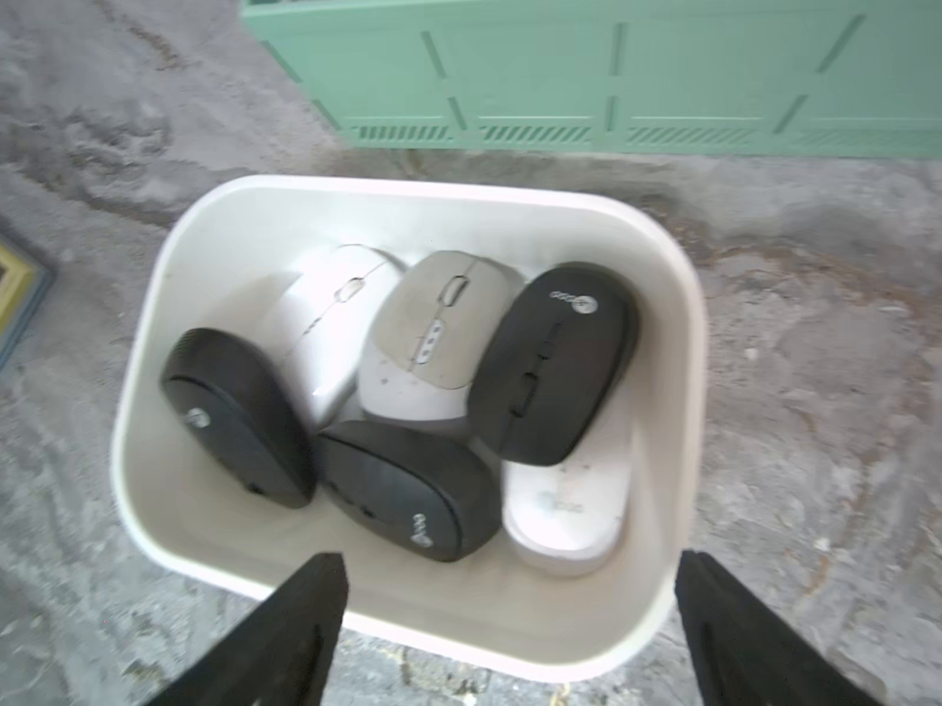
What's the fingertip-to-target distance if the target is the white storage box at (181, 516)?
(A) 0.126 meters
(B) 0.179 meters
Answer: B
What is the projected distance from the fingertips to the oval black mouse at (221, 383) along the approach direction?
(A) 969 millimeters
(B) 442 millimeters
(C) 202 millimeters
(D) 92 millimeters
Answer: D
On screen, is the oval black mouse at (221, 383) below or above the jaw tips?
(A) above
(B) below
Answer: A
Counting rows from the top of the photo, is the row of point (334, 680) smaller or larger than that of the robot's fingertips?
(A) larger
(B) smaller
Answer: A
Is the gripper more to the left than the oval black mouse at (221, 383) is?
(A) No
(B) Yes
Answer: A
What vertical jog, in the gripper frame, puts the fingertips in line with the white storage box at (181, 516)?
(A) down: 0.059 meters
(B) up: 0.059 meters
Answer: A
